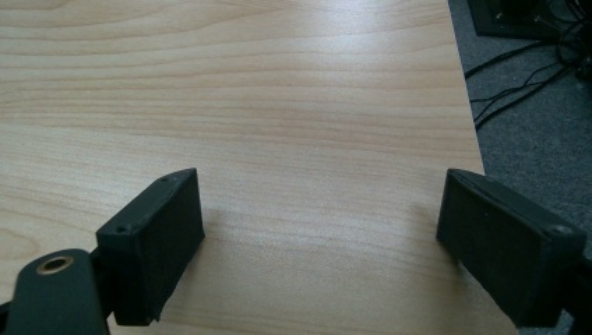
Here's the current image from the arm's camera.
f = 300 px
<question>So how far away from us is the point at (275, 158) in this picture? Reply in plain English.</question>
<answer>That's 11.6 cm.</answer>
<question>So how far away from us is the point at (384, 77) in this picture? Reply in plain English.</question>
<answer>13.5 cm.</answer>
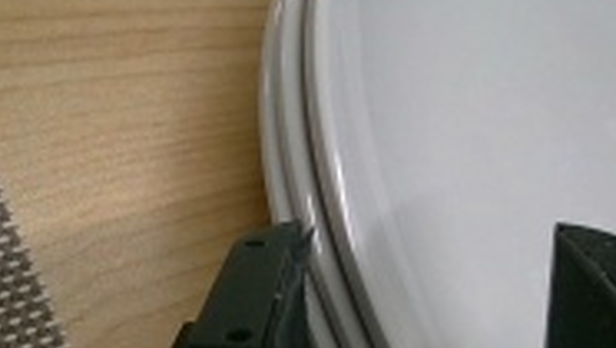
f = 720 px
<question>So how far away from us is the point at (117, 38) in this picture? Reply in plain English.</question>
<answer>That's 13.6 cm.</answer>
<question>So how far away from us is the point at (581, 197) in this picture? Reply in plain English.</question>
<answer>18.0 cm.</answer>
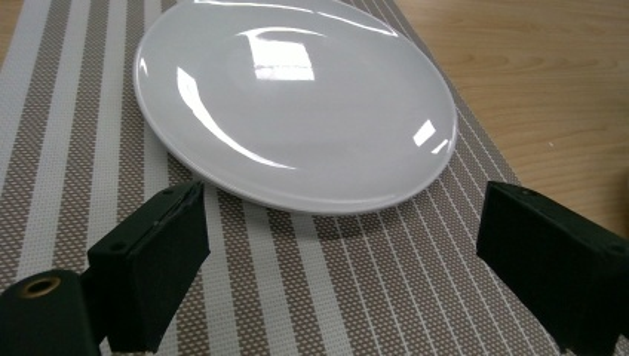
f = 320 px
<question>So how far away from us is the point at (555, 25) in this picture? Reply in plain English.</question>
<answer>That's 38.7 cm.</answer>
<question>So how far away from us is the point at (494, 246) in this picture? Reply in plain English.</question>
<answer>8.4 cm.</answer>
